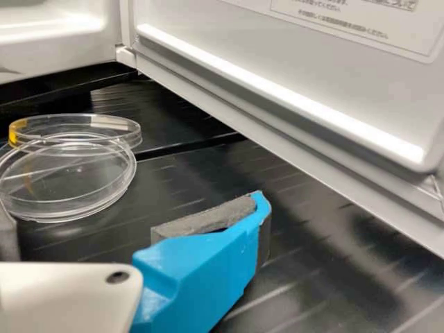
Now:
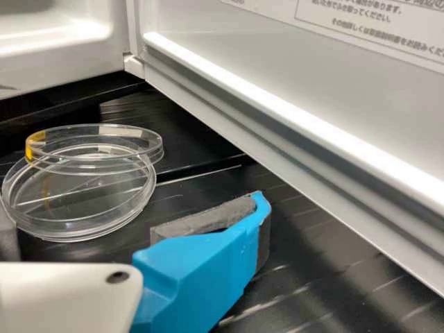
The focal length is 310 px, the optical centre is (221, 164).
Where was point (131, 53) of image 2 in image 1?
[123, 44]
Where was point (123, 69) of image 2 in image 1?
[114, 59]
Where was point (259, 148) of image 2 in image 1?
[241, 121]
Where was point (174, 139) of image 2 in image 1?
[163, 122]
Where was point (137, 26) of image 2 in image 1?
[131, 18]
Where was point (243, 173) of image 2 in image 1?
[226, 150]
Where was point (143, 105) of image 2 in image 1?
[132, 94]
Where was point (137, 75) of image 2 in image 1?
[129, 64]
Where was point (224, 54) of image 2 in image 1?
[211, 42]
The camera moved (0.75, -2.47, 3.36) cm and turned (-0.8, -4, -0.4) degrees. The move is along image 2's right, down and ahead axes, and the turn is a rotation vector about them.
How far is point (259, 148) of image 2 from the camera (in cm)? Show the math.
Same point in image 1: (241, 121)
Lens distortion: small
Without the rotation = (241, 121) rotated by (0.8, 4, 0.4) degrees = (263, 116)
Disparity in y = 116 − 148 = -32 px
Pixels from centre = 116 − 164 = -48 px
Depth = (focal length × move down − pixels from centre × move ahead) / disparity = (310 × (-2.47) − (-48) × 3.36) / (-32) = (-765.7 − (-161.28)) / (-32) = -604.42 / (-32) = 18.9 cm
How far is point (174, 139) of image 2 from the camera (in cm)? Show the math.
Same point in image 1: (163, 122)
Lens distortion: small
Without the rotation = (163, 122) rotated by (0.8, 4, 0.4) degrees = (185, 118)
Disparity in y = 118 − 139 = -21 px
Pixels from centre = 118 − 164 = -46 px
Depth = (focal length × move down − pixels from centre × move ahead) / disparity = (310 × (-2.47) − (-46) × 3.36) / (-21) = (-765.7 − (-154.56)) / (-21) = -611.14 / (-21) = 29.1 cm
